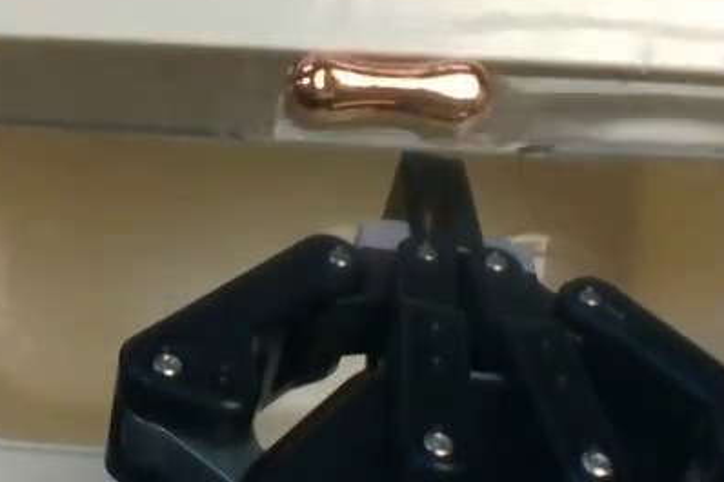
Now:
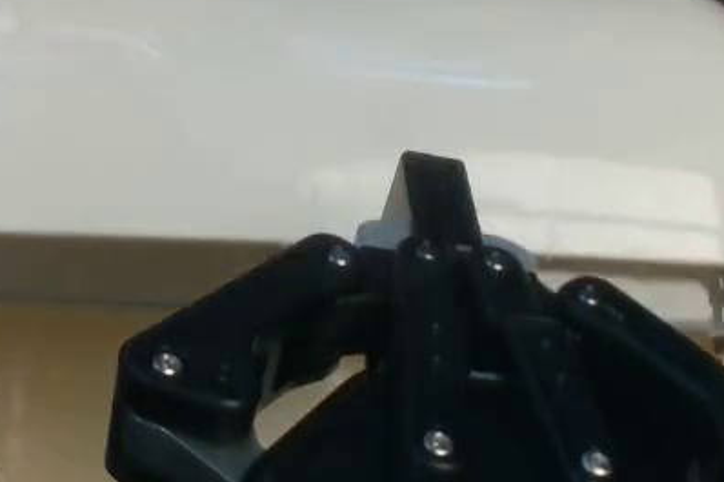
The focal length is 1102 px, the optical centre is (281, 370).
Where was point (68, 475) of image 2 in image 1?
[56, 335]
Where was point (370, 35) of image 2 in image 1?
out of view
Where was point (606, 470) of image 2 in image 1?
on the gripper
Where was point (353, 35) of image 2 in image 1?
out of view
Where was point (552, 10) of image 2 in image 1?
out of view
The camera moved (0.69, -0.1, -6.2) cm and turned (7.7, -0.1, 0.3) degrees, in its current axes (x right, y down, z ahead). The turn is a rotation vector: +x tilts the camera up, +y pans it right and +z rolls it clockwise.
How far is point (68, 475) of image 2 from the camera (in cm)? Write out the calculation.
Match in image 1: (56, 335)
Lens distortion: small
With the camera's turn undone = (56, 335) rotated by (-7.7, 0.1, -0.3) degrees = (57, 485)
Parallax in x = 57 - 68 = -11 px
Pixels from centre = 57 - 281 = -224 px
Depth = (focal length · move right - pixels from centre · move ahead) / parallax = (1102 · 0.69 - (-224) · (-6.2)) / (-11) = (760.38 - 1388.8) / (-11) = -628.42 / (-11) = 57.1 cm
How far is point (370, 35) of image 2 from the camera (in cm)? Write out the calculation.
Match in image 1: out of view, so can't triangulate
Estimated depth ≈ 36.3 cm
